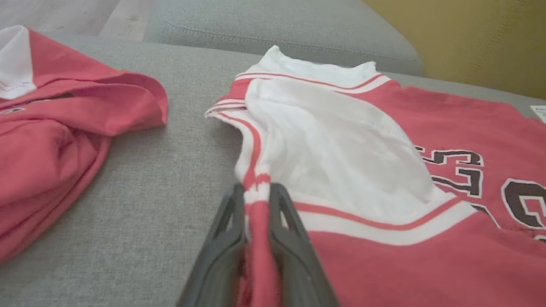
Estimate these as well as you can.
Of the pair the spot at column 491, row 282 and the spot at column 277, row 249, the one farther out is the spot at column 491, row 282.
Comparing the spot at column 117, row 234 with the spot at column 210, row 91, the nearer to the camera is the spot at column 117, row 234.
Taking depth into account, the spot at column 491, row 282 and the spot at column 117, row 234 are 18.7 cm apart.
